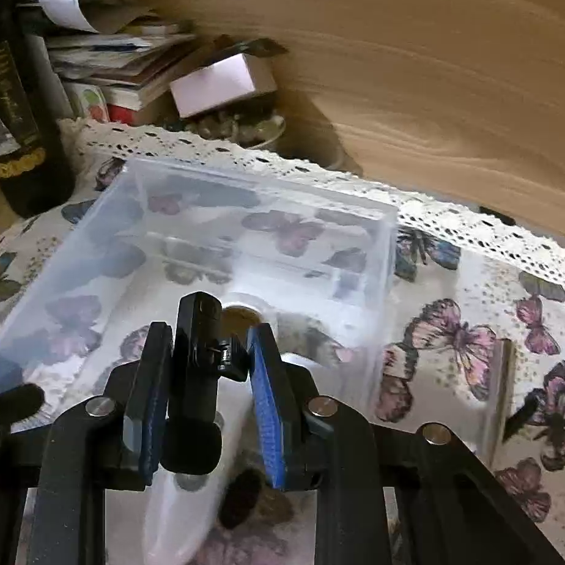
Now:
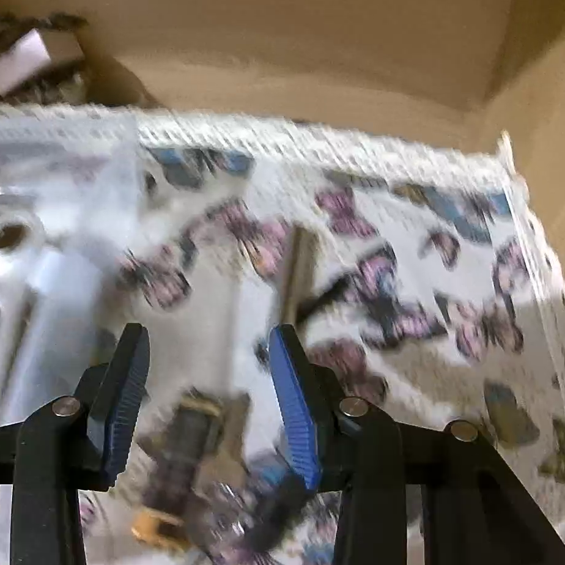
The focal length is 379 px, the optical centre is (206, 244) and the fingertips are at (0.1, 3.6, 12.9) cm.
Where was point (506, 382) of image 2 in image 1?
out of view
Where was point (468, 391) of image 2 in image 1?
out of view
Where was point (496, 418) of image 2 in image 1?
out of view
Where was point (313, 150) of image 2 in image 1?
[510, 249]
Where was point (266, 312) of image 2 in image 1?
[476, 428]
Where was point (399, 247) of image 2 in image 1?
out of view
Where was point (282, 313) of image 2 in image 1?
[494, 433]
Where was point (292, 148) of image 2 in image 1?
[492, 243]
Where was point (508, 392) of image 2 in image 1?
out of view
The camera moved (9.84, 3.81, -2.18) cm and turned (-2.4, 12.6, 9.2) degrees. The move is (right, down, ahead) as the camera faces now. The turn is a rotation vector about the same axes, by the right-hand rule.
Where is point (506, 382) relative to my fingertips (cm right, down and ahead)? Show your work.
In image 1: out of view, so can't triangulate
Estimated depth ~ 16.8 cm
Right of the camera ~ 18.7 cm
Down from the camera ~ 8.6 cm
From the fingertips = (right, down, depth) - fingertips = (18.7, 8.6, 16.8) - (0.1, 3.6, 12.9) = (18.6, 5.0, 3.9) cm
Would closing now pinch that exact spot? no
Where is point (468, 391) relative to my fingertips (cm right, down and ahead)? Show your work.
In image 1: out of view, so can't triangulate
Estimated depth ~ 17.0 cm
Right of the camera ~ 15.3 cm
Down from the camera ~ 8.7 cm
From the fingertips = (right, down, depth) - fingertips = (15.3, 8.7, 17.0) - (0.1, 3.6, 12.9) = (15.2, 5.1, 4.1) cm
Would closing now pinch that exact spot? no
